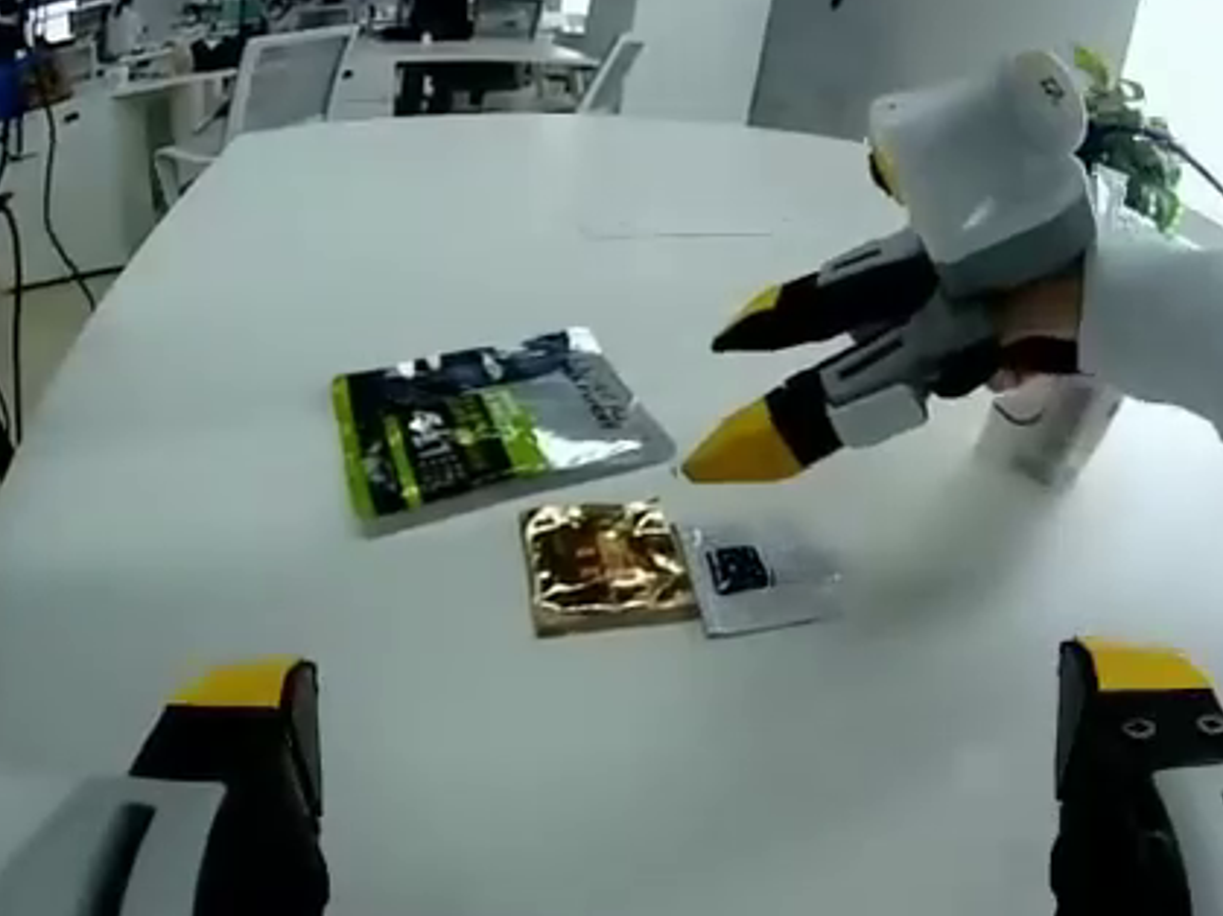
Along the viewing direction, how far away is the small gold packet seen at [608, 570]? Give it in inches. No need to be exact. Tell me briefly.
The small gold packet seen at [608, 570] sits 10 inches from the camera.
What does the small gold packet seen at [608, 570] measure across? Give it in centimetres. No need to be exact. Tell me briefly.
The small gold packet seen at [608, 570] has a width of 6 centimetres.
